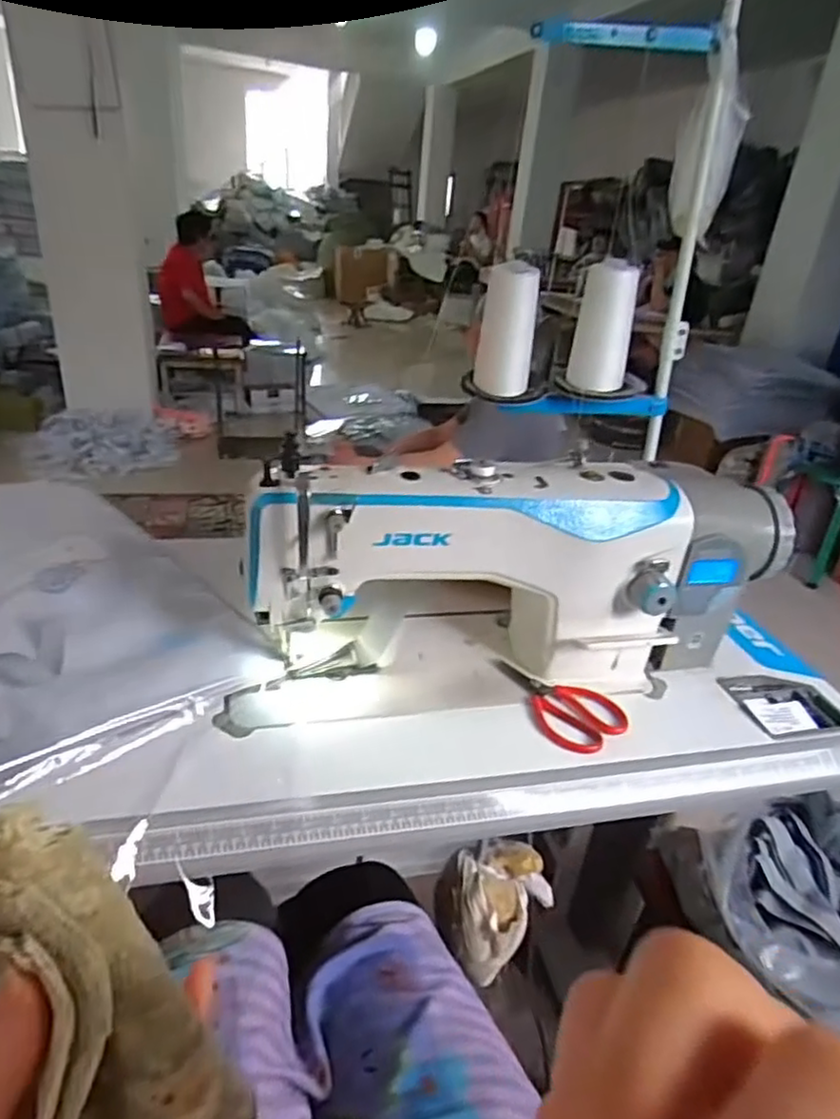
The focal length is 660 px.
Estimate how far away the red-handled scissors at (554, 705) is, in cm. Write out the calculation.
Opposite edges: (496, 666), (622, 709)
True size across the line of sight: about 14.5 cm
Size in pixels = sqrt((622 - 496)^2 + (709 - 666)^2) = 133 px
Distance = focal length * true size / size in pixels = 660 * 14.5 / 133 = 72.0 cm
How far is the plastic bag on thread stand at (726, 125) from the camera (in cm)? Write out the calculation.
Opposite edges: (736, 36), (673, 233)
True size across the line of sight: about 25.6 cm
Size in pixels = sqrt((736 - 673)^2 + (233 - 36)^2) = 207 px
Distance = focal length * true size / size in pixels = 660 * 25.6 / 207 = 81.6 cm
